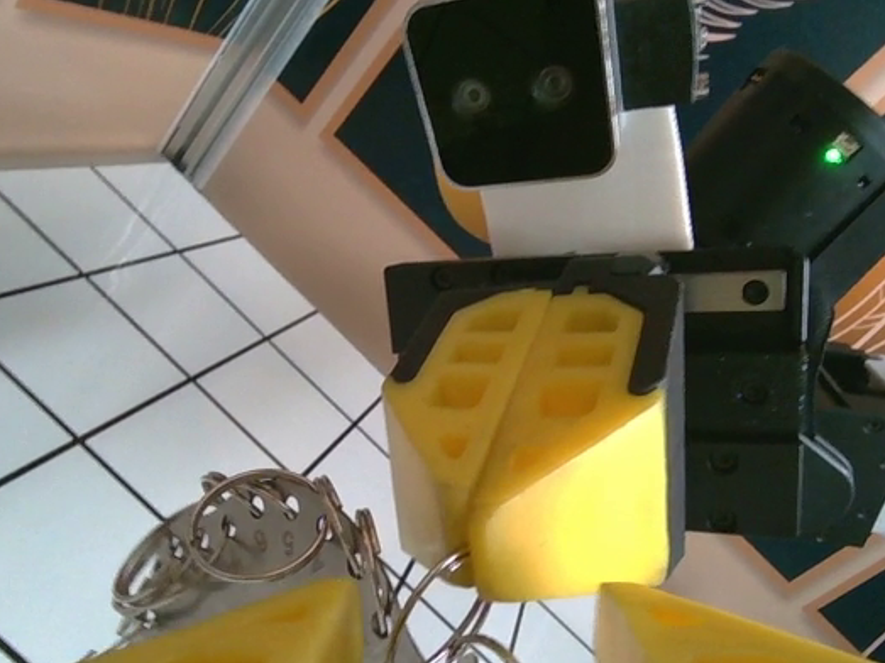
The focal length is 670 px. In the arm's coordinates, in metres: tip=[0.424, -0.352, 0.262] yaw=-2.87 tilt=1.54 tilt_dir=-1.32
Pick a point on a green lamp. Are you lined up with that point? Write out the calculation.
Green lamp: at (828, 149)
Going straight down, the gripper lands at: (478, 612)
Error right in the image ≈ 0.055 m
Error up in the image ≈ 0.138 m
Image right, in the arm's axes = (cos(yaw), sin(yaw)) = (cos(-2.87), sin(-2.87)) = (-0.963, -0.268)
Image up, in the arm's axes = (-sin(yaw), cos(yaw)) = (0.268, -0.963)
Move = error right · image right + error up · image up = 0.055 · (-0.963, -0.268) + 0.138 · (0.268, -0.963) = (-0.016, -0.148) m
Goal = tip + move = (0.424, -0.352) + (-0.016, -0.148) = (0.408, -0.500) m
Distance to move = √((-0.016)² + (-0.148)²) = 0.149 m
Lined up (within 0.02 m)? 0.149 ≥ 0.02, so no
